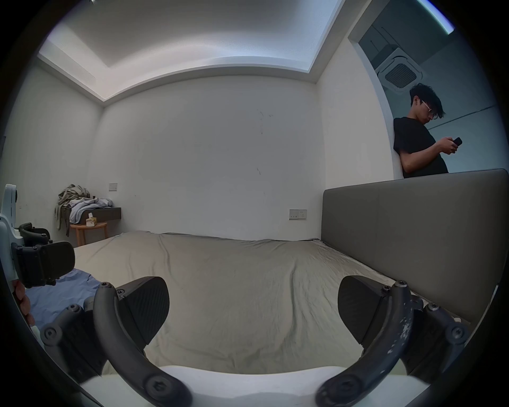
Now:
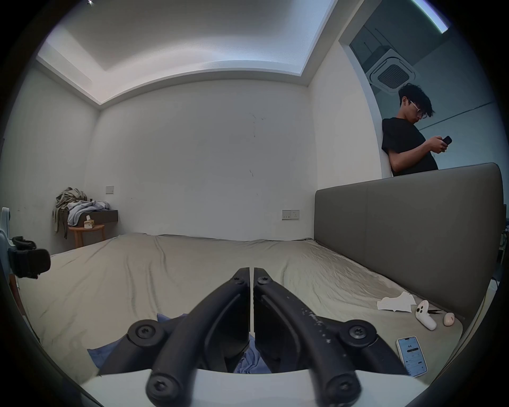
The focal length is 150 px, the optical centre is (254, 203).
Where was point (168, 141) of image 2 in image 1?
[173, 137]
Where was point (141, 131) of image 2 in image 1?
[146, 127]
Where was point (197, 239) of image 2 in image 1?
[202, 238]
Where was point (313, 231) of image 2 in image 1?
[320, 232]
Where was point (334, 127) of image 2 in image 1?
[344, 126]
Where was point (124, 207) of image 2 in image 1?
[127, 205]
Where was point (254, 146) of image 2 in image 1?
[261, 143]
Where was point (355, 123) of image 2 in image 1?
[366, 122]
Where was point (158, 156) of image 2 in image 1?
[162, 153]
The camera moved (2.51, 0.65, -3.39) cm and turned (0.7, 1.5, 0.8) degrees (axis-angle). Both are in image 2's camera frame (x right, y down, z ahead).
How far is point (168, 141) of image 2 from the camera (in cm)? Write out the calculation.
Match in image 1: (173, 137)
Lens distortion: too large to triangulate
Depth: about 137.9 cm
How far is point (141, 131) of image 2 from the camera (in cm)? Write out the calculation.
Match in image 1: (146, 127)
Lens distortion: too large to triangulate
Depth: about 134.9 cm
